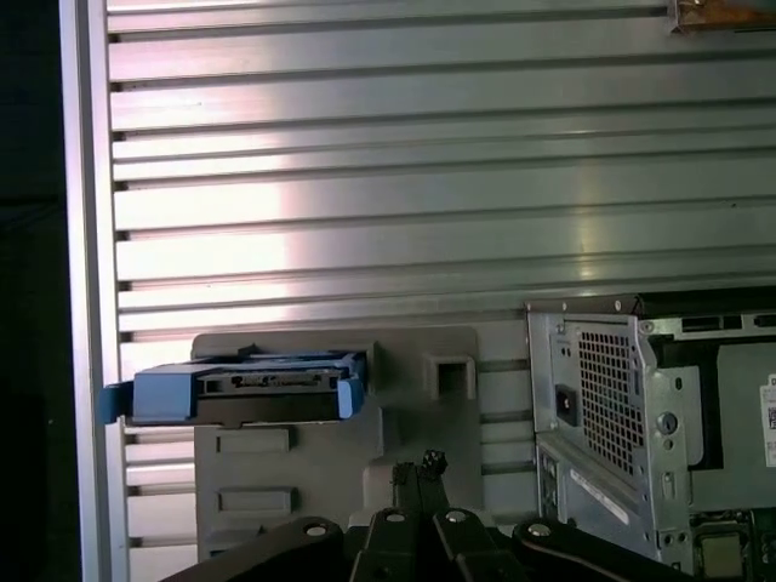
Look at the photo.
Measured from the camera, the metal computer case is 20.5cm away.
